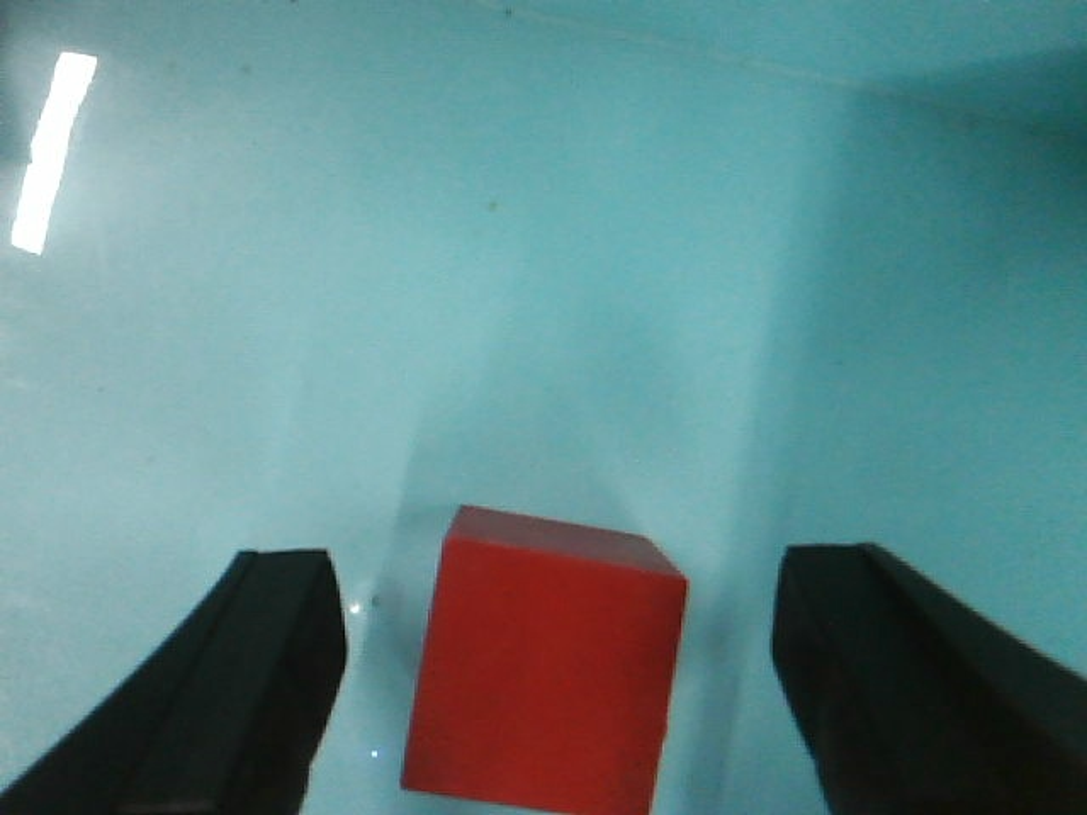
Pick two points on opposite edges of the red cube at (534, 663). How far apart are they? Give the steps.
Real size ≈ 3.5 cm
Opposite edges: (423, 645), (671, 687)
Size in the image = √((671 − 423)² + (687 − 645)²) = 252 px
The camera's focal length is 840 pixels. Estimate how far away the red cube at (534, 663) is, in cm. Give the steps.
Depth = focal length × real size / size in the image = 840 × 3.5 / 252 = 11.7 cm
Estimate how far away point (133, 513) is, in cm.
15.5
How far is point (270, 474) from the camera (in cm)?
15.7
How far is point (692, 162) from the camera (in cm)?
16.5
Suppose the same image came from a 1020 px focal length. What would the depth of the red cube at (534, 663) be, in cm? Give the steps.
Depth = focal length × real size / size in the image = 1020 × 3.5 / 252 = 14.2 cm
